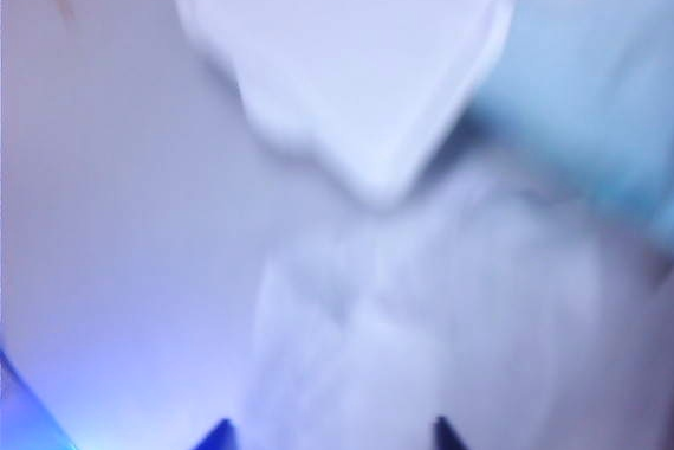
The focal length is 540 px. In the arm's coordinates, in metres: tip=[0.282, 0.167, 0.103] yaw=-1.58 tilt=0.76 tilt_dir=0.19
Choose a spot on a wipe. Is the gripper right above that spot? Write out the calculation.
Wipe: pixel (390, 326)
Going straight down, the gripper lands at: (406, 380)
Offset right in the picture ≈ -0.005 m
Offset up in the picture ≈ 0.017 m
Picture right, in the arm's axes = (cos(yaw), sin(yaw)) = (cos(-1.58), sin(-1.58)) = (-0.009, -1.000)
Picture up, in the arm's axes = (-sin(yaw), cos(yaw)) = (1.000, -0.009)
Move = offset right * picture right + offset up * picture up = -0.005 * (-0.009, -1.000) + 0.017 * (1.000, -0.009) = (0.017, 0.005) m
Target = tip + move = (0.282, 0.167) + (0.017, 0.005) = (0.299, 0.172) m
Length of the move = sqrt(0.017^2 + 0.005^2) = 0.018 m
Lined up (within 0.02 m)? 0.018 < 0.02, so yes
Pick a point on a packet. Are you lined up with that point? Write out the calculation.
Packet: pixel (616, 111)
Going straight down, the gripper lands at: (406, 380)
Offset right in the picture ≈ 0.057 m
Offset up in the picture ≈ 0.069 m
Picture right, in the arm's axes = (cos(yaw), sin(yaw)) = (cos(-1.58), sin(-1.58)) = (-0.009, -1.000)
Picture up, in the arm's axes = (-sin(yaw), cos(yaw)) = (1.000, -0.009)
Move = offset right * picture right + offset up * picture up = 0.057 * (-0.009, -1.000) + 0.069 * (1.000, -0.009) = (0.068, -0.058) m
Target = tip + move = (0.282, 0.167) + (0.068, -0.058) = (0.350, 0.109) m
Length of the move = sqrt(0.068^2 + (-0.058)^2) = 0.089 m
Lined up (within 0.02 m)? 0.089 >= 0.02, so no
